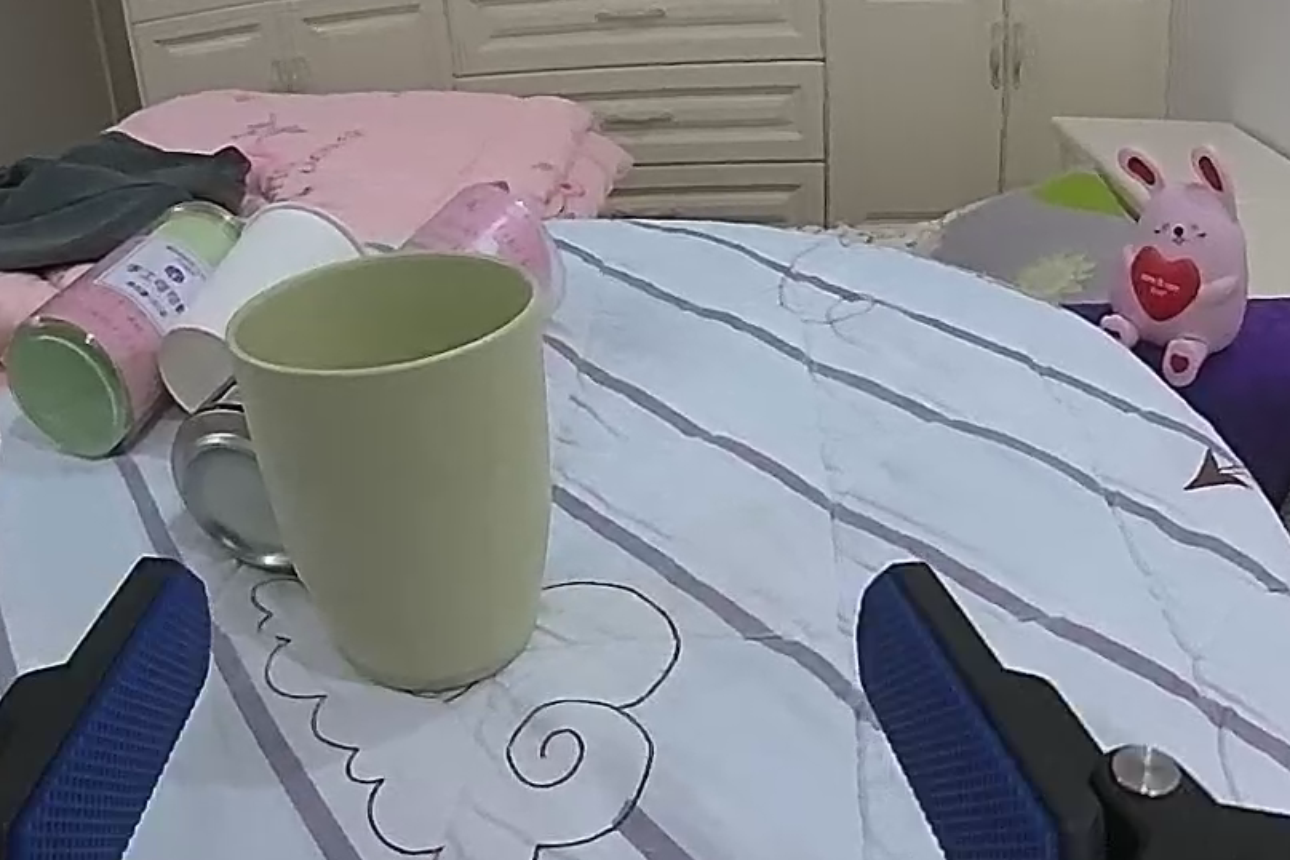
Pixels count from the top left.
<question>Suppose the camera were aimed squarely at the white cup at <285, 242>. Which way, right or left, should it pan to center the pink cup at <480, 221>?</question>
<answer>Right</answer>
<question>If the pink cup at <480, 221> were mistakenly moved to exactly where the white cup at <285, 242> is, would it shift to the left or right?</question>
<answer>Left</answer>
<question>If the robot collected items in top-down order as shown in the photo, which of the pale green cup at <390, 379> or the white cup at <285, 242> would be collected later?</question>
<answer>The pale green cup</answer>
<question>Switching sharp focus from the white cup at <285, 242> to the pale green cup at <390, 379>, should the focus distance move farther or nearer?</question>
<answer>Nearer</answer>
